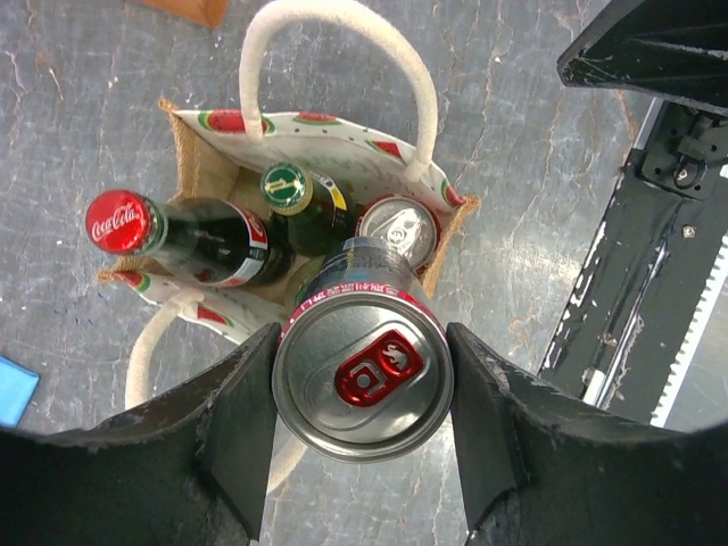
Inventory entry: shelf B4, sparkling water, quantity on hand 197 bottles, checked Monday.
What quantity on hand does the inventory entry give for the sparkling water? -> 197 bottles
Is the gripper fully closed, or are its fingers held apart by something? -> Held apart, around an object
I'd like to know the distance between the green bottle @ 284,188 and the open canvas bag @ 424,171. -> 3.6 inches
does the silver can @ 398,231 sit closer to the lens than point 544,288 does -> yes
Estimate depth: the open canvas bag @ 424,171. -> 10.9 inches
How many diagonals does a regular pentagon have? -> A regular pentagon has five diagonals.
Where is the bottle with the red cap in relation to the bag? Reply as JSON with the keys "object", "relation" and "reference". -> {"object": "bottle with the red cap", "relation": "in", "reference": "bag"}
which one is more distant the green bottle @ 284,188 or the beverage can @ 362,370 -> the green bottle
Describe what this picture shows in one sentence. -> Seen from above, a gripper holds a drink can over an open bag with rope handles and a watermelon print, which has bottles and another can inside, on a worn grey surface.
